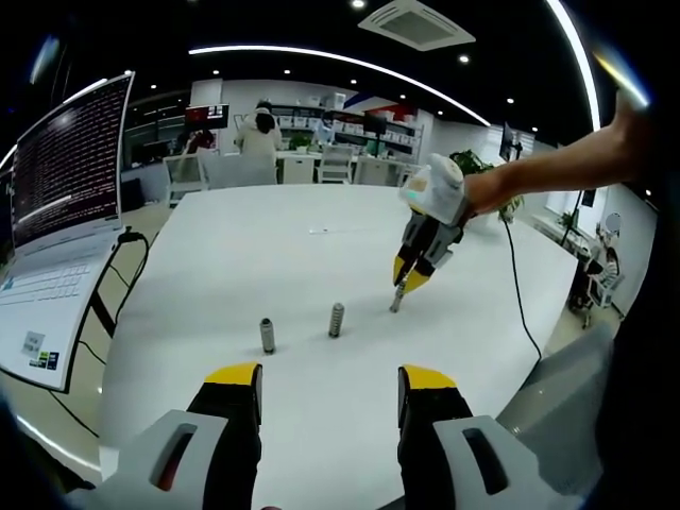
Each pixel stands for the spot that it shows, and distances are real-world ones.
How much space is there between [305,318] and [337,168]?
9.862ft

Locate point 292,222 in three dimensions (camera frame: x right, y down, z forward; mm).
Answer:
(-126, -126, 655)

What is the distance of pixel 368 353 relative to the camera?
0.29 meters

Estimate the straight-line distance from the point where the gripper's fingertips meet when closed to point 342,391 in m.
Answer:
0.15

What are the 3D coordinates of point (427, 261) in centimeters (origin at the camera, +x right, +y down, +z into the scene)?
(13.0, -0.4, 29.7)

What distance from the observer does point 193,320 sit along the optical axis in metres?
0.29

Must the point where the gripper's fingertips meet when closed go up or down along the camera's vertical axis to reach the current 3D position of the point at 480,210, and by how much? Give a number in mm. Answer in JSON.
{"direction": "up", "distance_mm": 133}

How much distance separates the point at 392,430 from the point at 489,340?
0.819 feet

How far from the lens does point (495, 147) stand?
4252 millimetres

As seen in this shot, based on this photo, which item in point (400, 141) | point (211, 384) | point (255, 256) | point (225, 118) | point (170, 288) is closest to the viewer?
point (211, 384)

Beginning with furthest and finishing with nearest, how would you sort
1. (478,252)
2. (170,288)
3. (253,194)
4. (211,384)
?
1. (253,194)
2. (478,252)
3. (170,288)
4. (211,384)

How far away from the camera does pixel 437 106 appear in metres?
4.98

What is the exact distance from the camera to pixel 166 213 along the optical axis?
2912 mm

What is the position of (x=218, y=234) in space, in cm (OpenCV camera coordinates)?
(-31.4, -8.2, 54.4)

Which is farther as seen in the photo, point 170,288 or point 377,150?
point 377,150

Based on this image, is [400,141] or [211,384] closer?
[211,384]

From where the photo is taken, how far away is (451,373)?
0.26 m

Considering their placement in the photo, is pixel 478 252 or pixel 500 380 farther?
pixel 478 252

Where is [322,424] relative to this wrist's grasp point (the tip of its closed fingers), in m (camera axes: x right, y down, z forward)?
(-0.017, 0.113, 0.082)

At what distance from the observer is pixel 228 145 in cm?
461.9

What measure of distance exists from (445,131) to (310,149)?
500.6 cm

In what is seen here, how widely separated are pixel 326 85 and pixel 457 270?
6199mm

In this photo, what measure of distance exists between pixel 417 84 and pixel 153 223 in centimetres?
552.7

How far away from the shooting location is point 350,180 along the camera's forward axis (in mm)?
3053

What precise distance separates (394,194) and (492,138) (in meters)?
5.87

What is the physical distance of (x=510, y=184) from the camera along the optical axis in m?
0.22

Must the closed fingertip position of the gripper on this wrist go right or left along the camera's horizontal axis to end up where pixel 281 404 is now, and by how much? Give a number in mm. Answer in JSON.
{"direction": "left", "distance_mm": 64}
